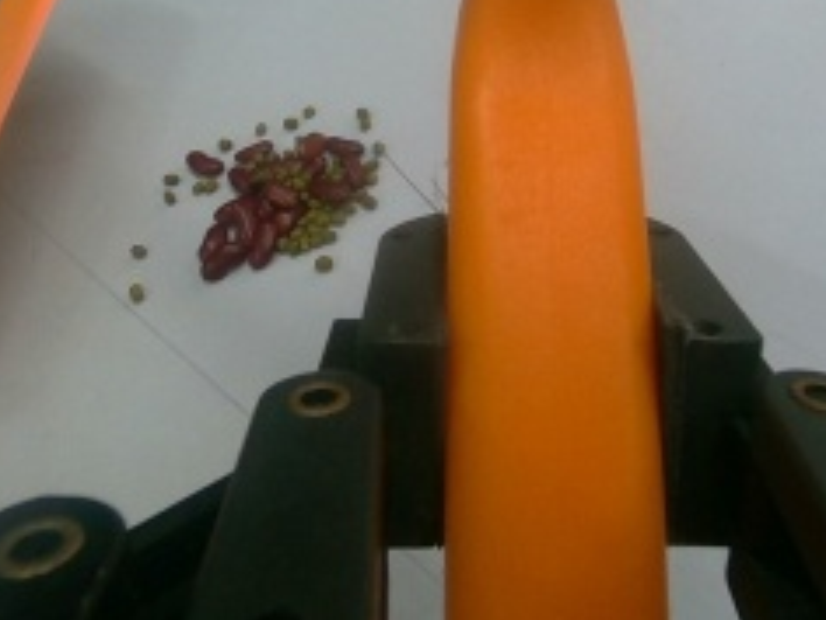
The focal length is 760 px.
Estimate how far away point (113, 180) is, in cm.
27.6
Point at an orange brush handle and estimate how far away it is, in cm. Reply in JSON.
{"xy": [554, 527], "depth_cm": 7.3}
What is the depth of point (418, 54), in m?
0.299
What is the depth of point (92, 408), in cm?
22.5
